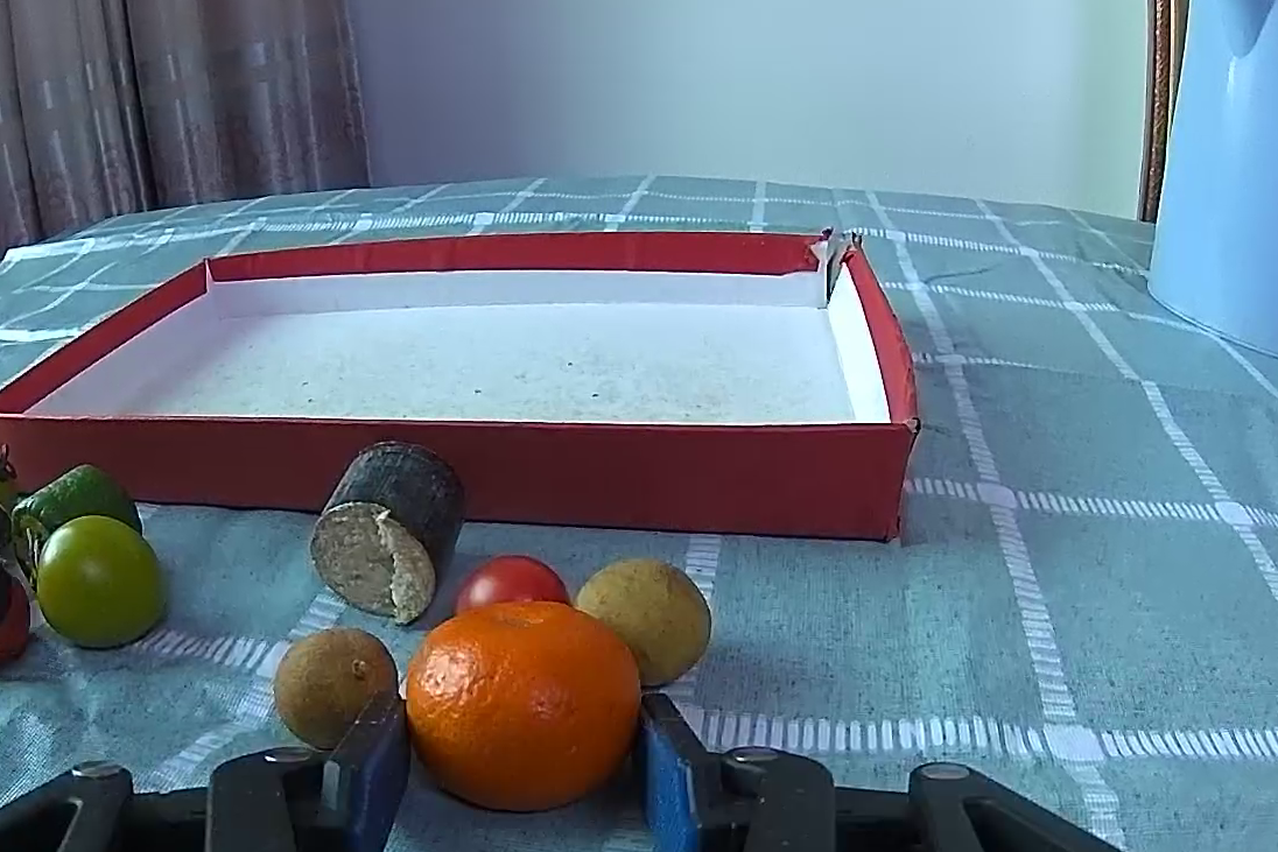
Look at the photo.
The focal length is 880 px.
Jaw opening for the orange mandarin? Answer in m.
around 0.036 m

For the orange mandarin and the empty red tray, which is farther from the camera?
the empty red tray

